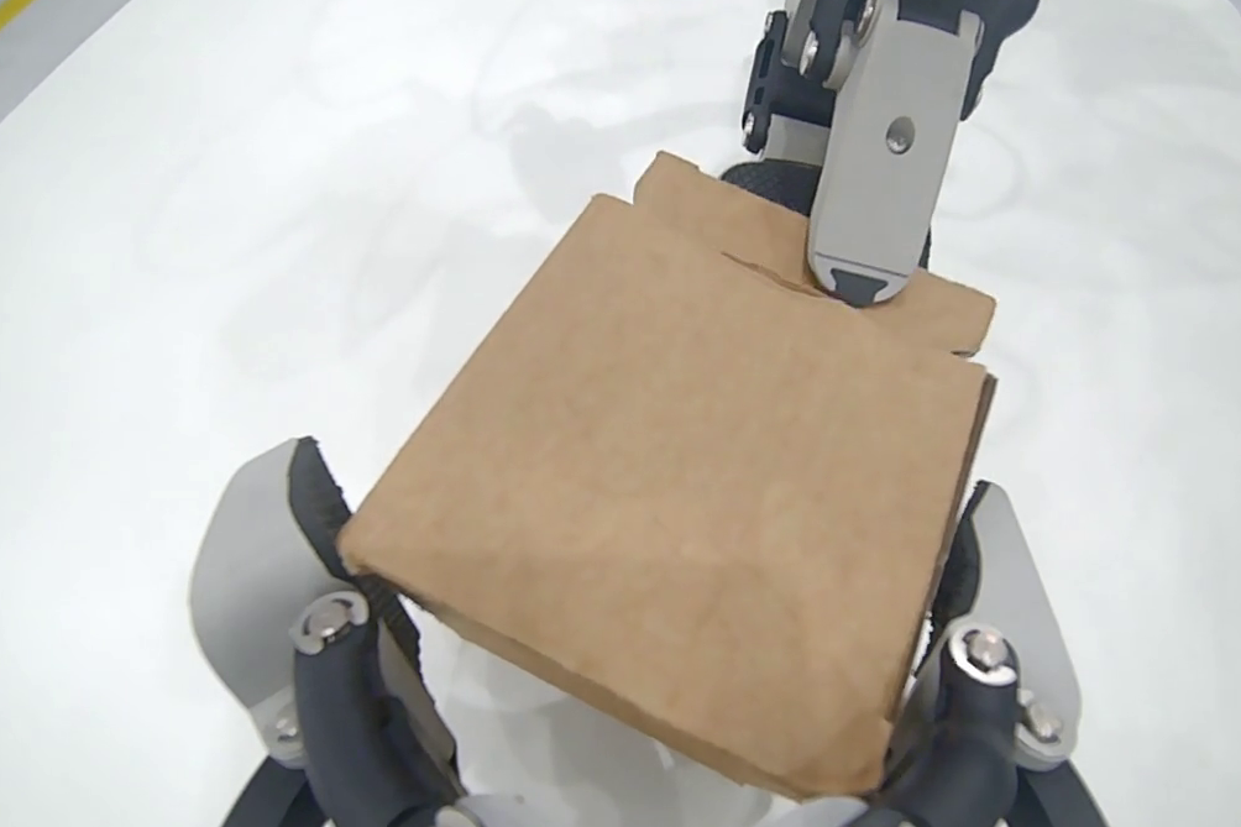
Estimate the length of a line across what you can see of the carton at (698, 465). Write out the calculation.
Actual size ~ 8.0 cm
Edges: (466, 362), (937, 572)
Size in pixels = sqrt((937 - 466)**2 + (572 - 362)**2) = 516 px
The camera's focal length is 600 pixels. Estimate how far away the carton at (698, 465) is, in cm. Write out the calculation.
Depth = focal length * actual size / size in pixels = 600 * 8.0 / 516 = 9.3 cm
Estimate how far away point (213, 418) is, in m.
0.170
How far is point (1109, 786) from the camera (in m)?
0.151
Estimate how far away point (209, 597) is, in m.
0.074
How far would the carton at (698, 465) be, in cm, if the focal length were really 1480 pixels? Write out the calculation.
Depth = focal length * actual size / size in pixels = 1480 * 8.0 / 516 = 22.9 cm
